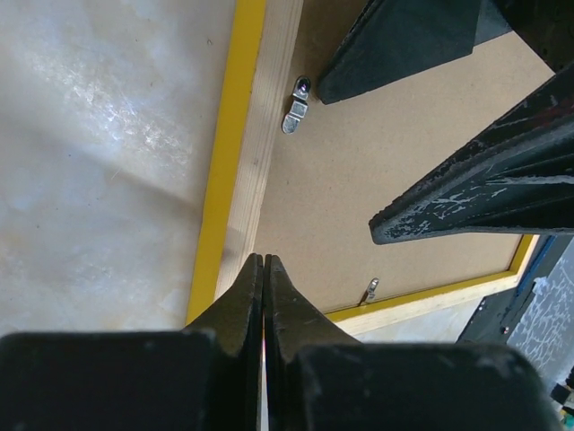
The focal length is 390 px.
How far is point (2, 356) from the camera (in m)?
0.033
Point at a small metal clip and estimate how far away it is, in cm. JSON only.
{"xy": [299, 107], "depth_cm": 15.9}
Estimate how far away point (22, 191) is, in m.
0.125
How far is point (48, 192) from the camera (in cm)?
12.9
